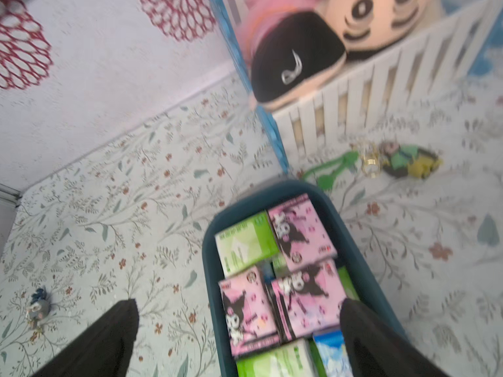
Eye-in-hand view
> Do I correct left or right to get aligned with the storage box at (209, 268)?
left
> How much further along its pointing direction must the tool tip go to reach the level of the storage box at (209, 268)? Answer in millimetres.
132 millimetres
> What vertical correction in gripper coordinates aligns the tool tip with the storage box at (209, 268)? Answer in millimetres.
109 millimetres down
